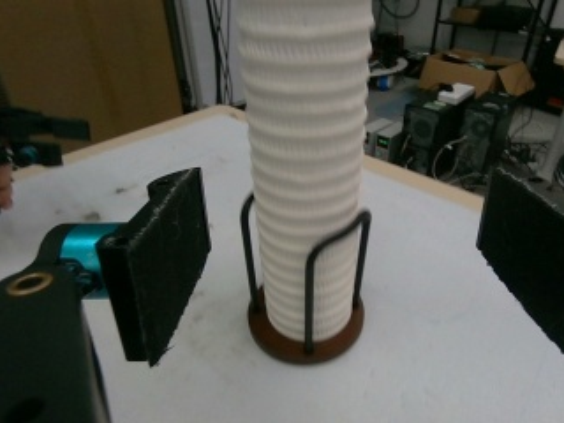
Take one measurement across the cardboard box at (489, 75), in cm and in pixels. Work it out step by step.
Real size ≈ 70.8 cm
Edges: (424, 67), (532, 81)
Apparent size = √((532 - 424)² + (81 - 67)²) = 109 px
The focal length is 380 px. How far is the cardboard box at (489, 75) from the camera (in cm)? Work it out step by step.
Depth = focal length × real size / apparent size = 380 × 70.8 / 109 = 246.8 cm
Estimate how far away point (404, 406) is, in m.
0.289
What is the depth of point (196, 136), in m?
0.698
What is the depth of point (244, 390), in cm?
29.9
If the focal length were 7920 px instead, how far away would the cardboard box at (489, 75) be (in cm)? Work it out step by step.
Depth = focal length × real size / apparent size = 7920 × 70.8 / 109 = 5144.4 cm
